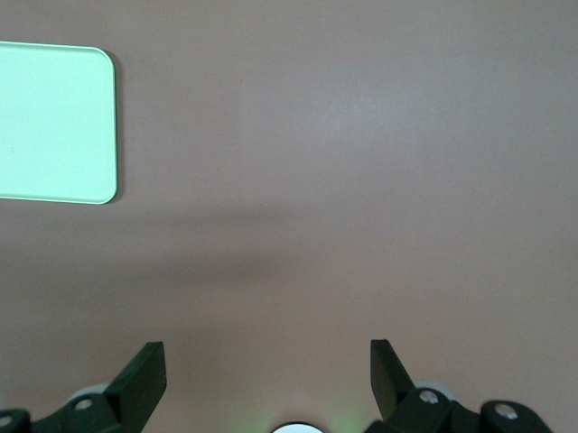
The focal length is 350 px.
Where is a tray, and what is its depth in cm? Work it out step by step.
Pixel: (57, 87)
Edge pixels: (58, 45), (58, 200)
Apparent span = 200 - 45 = 155 px
Real span ≈ 26.7 cm
Depth = focal length * real span / apparent span = 350 * 26.7 / 155 = 60.3 cm
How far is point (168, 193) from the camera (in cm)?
62.9
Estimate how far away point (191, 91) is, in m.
0.595
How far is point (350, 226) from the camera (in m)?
0.628
